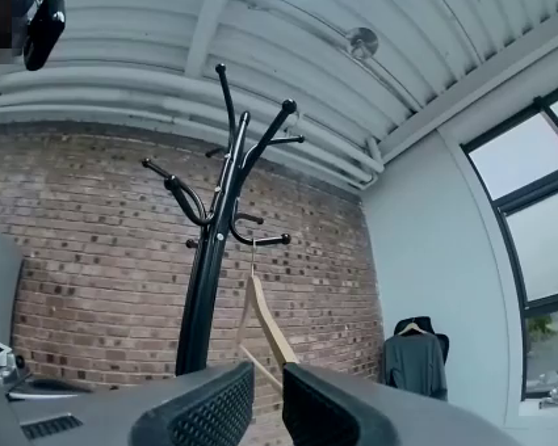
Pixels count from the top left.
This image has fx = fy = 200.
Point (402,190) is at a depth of 1.8 m.
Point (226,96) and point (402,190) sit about 1.9 m from each other.
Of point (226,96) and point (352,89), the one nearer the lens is point (226,96).
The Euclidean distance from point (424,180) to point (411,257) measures 0.7 m.
